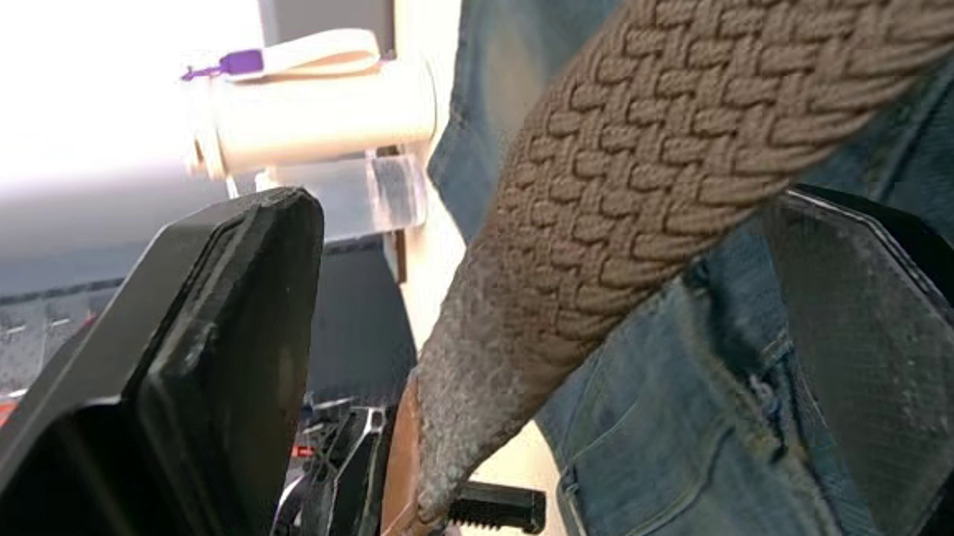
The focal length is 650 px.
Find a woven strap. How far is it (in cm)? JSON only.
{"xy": [713, 95], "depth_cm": 6.5}
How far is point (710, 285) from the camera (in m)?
0.17
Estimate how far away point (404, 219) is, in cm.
57.4
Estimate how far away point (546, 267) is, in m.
0.08
